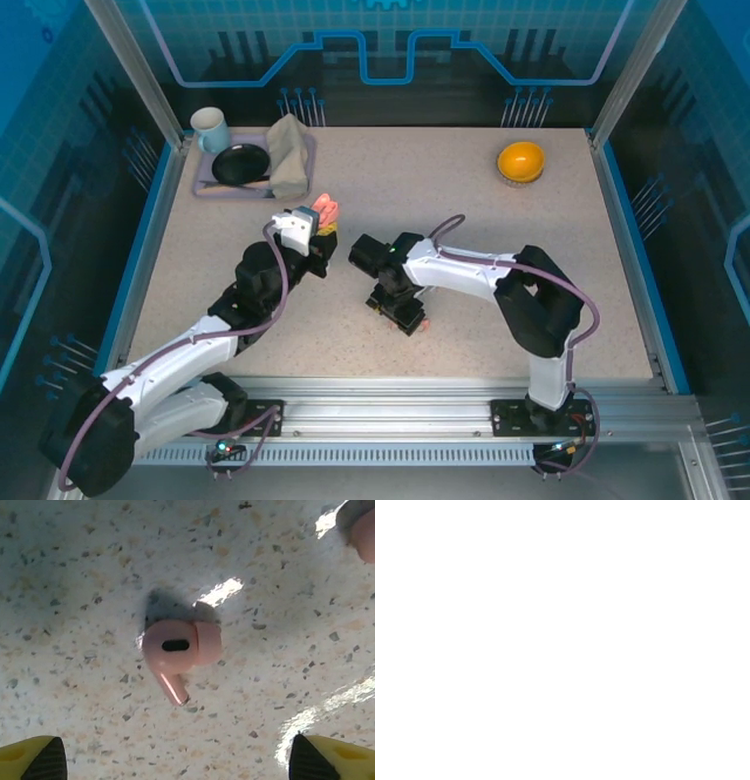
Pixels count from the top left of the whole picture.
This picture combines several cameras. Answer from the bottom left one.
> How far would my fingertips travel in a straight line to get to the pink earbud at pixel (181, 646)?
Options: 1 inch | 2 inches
1 inch
